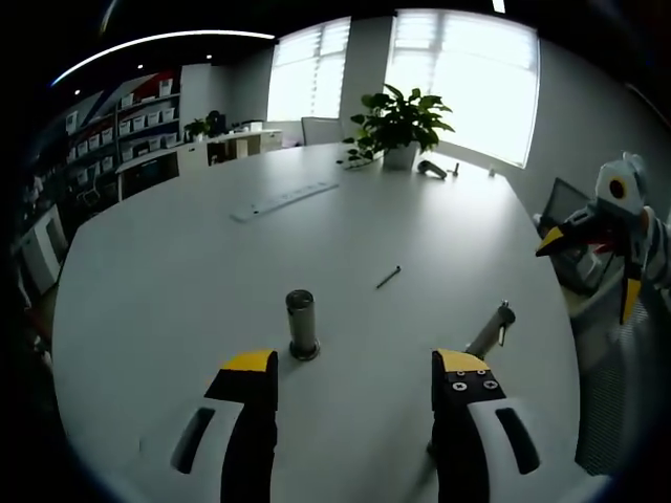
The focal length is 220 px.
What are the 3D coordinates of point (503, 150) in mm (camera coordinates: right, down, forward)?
(1610, -1129, 1749)

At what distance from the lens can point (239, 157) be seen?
115.04 inches

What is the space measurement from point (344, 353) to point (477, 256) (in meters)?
0.291

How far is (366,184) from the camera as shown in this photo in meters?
0.595

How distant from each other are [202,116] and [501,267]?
537.9cm

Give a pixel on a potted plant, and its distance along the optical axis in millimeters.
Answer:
(393, 126), 722 millimeters

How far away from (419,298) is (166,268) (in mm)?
344

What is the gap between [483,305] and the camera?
0.246 m

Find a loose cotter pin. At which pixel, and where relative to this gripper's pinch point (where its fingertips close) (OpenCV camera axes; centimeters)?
(388, 277), offset (4.2, -3.4, 15.6)

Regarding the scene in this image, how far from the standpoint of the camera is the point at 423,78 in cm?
181.6

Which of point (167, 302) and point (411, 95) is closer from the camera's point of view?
point (167, 302)

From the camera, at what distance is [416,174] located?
2.646 feet

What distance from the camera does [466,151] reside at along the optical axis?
1.977m

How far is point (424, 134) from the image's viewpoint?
710mm

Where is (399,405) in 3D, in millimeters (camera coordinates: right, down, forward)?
(38, 117, 145)

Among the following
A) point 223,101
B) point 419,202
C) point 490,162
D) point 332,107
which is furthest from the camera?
point 223,101

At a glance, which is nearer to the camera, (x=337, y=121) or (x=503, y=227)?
(x=503, y=227)

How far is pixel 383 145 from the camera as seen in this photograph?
73.3 centimetres

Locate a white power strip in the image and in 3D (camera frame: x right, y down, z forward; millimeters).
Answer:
(284, 200), at (-140, -119, 445)

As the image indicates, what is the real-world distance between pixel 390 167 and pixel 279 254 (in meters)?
0.710
